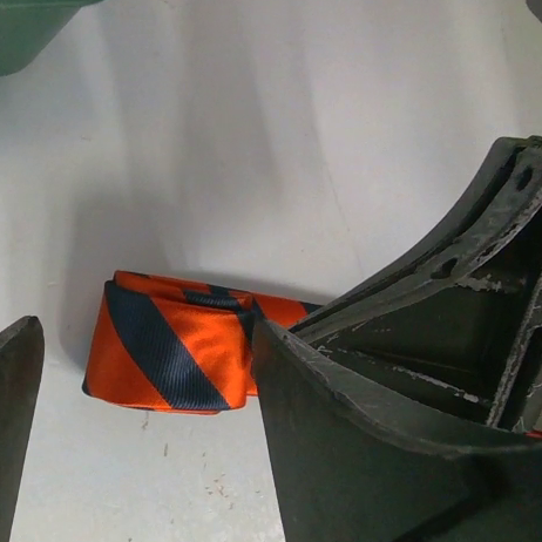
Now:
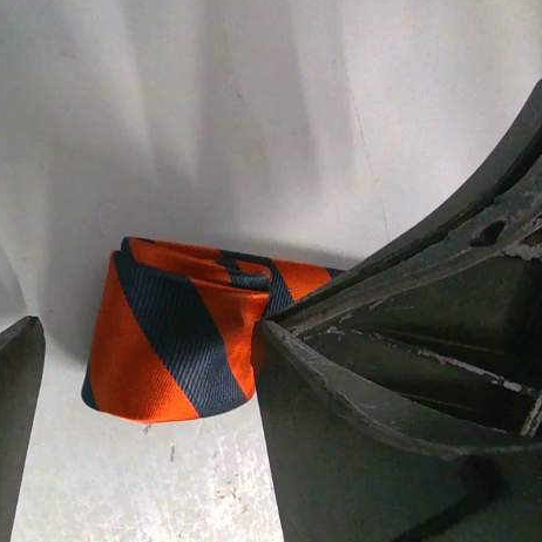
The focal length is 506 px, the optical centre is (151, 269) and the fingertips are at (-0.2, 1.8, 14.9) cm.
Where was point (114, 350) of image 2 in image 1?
[108, 356]
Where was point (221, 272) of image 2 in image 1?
[198, 299]
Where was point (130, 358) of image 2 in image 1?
[121, 362]
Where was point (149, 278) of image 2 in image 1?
[136, 302]
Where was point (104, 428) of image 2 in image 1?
[107, 422]
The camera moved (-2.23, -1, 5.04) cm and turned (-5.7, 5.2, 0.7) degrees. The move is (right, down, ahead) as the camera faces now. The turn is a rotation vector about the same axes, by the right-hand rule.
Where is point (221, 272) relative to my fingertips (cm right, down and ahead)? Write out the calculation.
Match in image 1: (198, 299)
Lens distortion: small
Without the rotation = (198, 299) rotated by (5.7, -5.2, -0.7) degrees = (152, 248)
Disparity in x = 152 - 221 = -69 px
Pixels from centre = 152 - 151 = 1 px
Depth = (focal length * move right - pixels from centre * move ahead) / disparity = (506 * (-2.23) - 1 * 5.04) / (-69) = (-1128.38 - 5.04) / (-69) = -1133.42 / (-69) = 16.4 cm
Right of the camera = (x - centre x) * depth / focal length = (221 - 151) * 16.4 / 506 = 2.3 cm
Down from the camera = (y - centre y) * depth / focal length = (272 - 269) * 16.4 / 506 = 0.1 cm
Offset = (right, down, depth) - fingertips = (2.3, 0.1, 16.4) - (-0.2, 1.8, 14.9) = (2.5, -1.7, 1.5) cm
Would the fingertips close on that exact spot? no
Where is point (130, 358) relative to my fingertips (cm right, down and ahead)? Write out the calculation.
Match in image 1: (121, 362)
Lens distortion: small
Without the rotation = (121, 362) rotated by (5.7, -5.2, -0.7) degrees = (76, 312)
Disparity in x = 76 - 130 = -54 px
Pixels from centre = 76 - 151 = -75 px
Depth = (focal length * move right - pixels from centre * move ahead) / disparity = (506 * (-2.23) - (-75) * 5.04) / (-54) = (-1128.38 - (-378)) / (-54) = -750.38 / (-54) = 13.9 cm
Right of the camera = (x - centre x) * depth / focal length = (130 - 151) * 13.9 / 506 = -0.6 cm
Down from the camera = (y - centre y) * depth / focal length = (358 - 269) * 13.9 / 506 = 2.4 cm
Offset = (right, down, depth) - fingertips = (-0.6, 2.4, 13.9) - (-0.2, 1.8, 14.9) = (-0.4, 0.6, -1.0) cm
Would the fingertips close on that exact spot? yes
